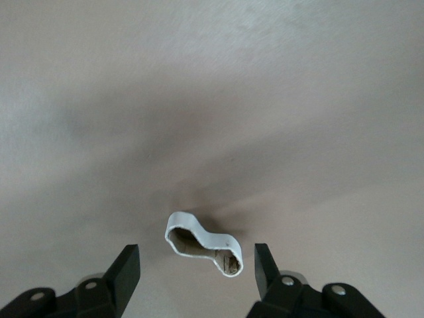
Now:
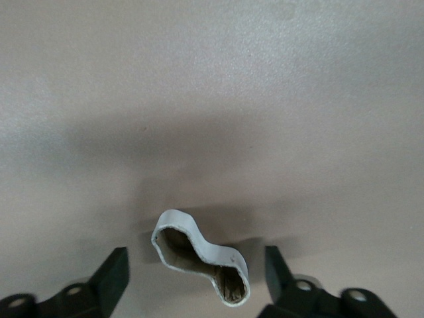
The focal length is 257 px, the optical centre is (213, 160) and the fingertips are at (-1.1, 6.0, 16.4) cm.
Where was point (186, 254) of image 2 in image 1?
[193, 243]
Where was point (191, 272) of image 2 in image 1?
[197, 256]
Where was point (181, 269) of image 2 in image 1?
[189, 255]
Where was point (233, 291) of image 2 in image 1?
[231, 265]
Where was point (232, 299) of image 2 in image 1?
[231, 271]
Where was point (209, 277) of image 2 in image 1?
[211, 258]
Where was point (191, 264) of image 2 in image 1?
[197, 250]
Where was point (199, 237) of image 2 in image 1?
[201, 230]
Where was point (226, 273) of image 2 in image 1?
[224, 253]
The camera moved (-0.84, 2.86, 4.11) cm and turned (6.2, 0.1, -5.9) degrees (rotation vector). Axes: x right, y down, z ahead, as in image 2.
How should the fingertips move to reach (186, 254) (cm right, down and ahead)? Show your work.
Match in image 1: (193, 243)
Lens distortion: small
With the camera's turn undone = (193, 243) rotated by (-6.2, -0.1, 5.9) degrees = (181, 272)
Disparity in y = 272 - 254 = 18 px
Pixels from centre = 272 - 160 = 112 px
Depth = (focal length · move down - pixels from centre · move ahead) / disparity = (257 · 2.86 - 112 · 4.11) / 18 = (735.02 - 460.32) / 18 = 274.7 / 18 = 15.3 cm
Right of the camera = (x - centre x) · depth / focal length = (186 - 213) · 15.3 / 257 = -1.6 cm
Down from the camera = (y - centre y) · depth / focal length = (254 - 160) · 15.3 / 257 = 5.6 cm
Offset = (right, down, depth) - fingertips = (-1.6, 5.6, 15.3) - (-1.1, 6.0, 16.4) = (-0.5, -0.4, -1.1) cm
Between the fingers? yes
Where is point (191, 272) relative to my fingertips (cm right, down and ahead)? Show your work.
Match in image 1: (197, 256)
Lens distortion: small
With the camera's turn undone = (197, 256) rotated by (-6.2, -0.1, 5.9) degrees = (184, 287)
Disparity in y = 287 - 272 = 15 px
Pixels from centre = 287 - 160 = 127 px
Depth = (focal length · move down - pixels from centre · move ahead) / disparity = (257 · 2.86 - 127 · 4.11) / 15 = (735.02 - 521.97) / 15 = 213.05 / 15 = 14.2 cm
Right of the camera = (x - centre x) · depth / focal length = (191 - 213) · 14.2 / 257 = -1.2 cm
Down from the camera = (y - centre y) · depth / focal length = (272 - 160) · 14.2 / 257 = 6.2 cm
Offset = (right, down, depth) - fingertips = (-1.2, 6.2, 14.2) - (-1.1, 6.0, 16.4) = (-0.1, 0.2, -2.2) cm
Between the fingers? yes
